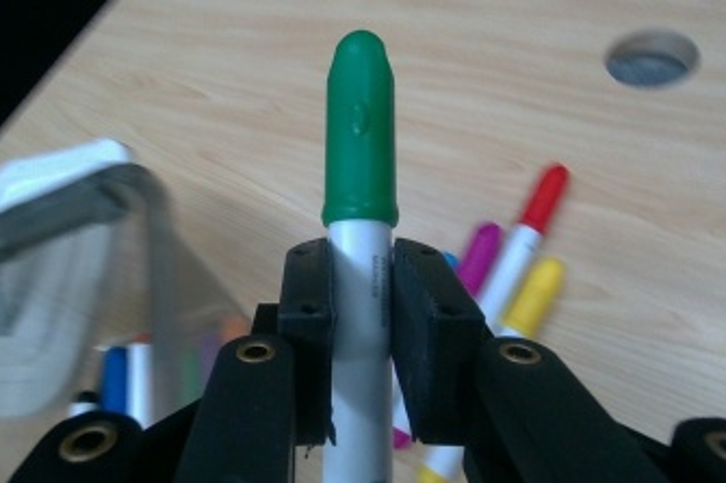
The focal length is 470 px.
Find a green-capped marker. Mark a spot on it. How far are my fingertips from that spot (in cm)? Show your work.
Where the fingertips would meet: pixel (350, 286), depth ~ 11.2 cm
Green-capped marker: pixel (360, 198), depth ~ 9.7 cm
Forward = object depth - fingertip depth = 9.7 - 11.2 = -1.5 cm
Right of the fingertips ~ 0.1 cm
Down from the fingertips ~ -1.9 cm
Distance = sqrt(forward**2 + right**2 + down**2) = sqrt((-1.5)**2 + 0.1**2 + (-1.9)**2) = 2.4 cm
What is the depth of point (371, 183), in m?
0.098
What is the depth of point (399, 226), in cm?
30.4
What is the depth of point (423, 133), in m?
0.330
